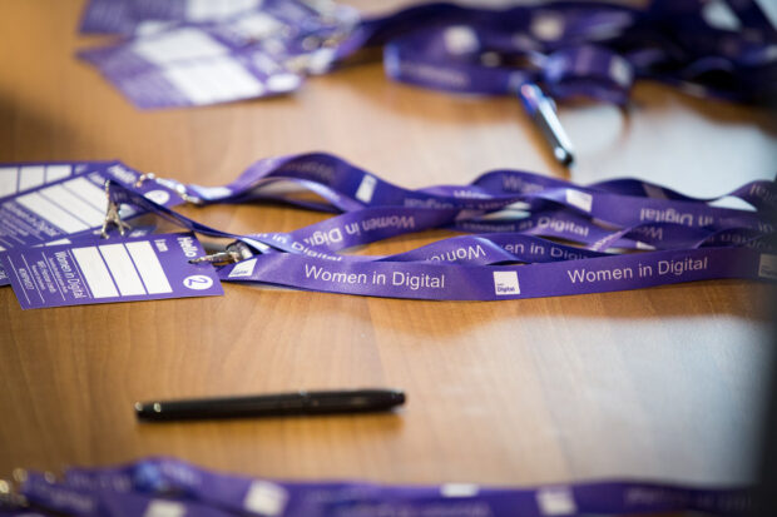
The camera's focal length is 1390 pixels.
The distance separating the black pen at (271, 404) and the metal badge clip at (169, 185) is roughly 8.8 in.
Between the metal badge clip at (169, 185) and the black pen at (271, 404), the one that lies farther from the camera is the metal badge clip.
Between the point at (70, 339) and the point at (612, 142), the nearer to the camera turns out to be the point at (70, 339).
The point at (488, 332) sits 30.0 in from the camera.
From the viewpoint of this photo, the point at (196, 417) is 27.7 in away.
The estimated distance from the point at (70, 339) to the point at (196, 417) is 3.8 in.
